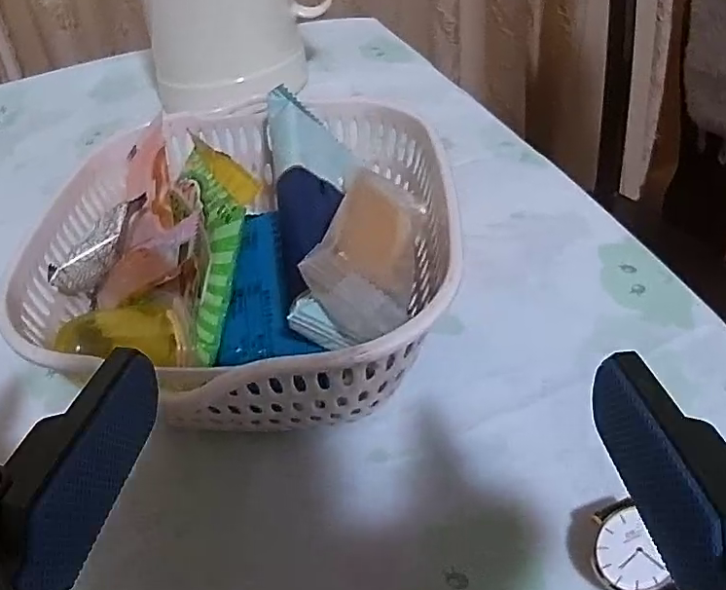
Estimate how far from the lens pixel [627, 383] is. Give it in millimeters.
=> Pixel [627, 383] sits about 98 mm away.
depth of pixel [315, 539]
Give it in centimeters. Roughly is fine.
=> About 19 cm.
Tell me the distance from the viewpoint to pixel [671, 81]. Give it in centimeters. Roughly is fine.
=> The camera is 135 cm from pixel [671, 81].
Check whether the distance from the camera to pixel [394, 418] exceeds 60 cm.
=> no
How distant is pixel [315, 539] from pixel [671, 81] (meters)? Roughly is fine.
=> About 1.56 m apart.
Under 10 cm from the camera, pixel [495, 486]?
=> no
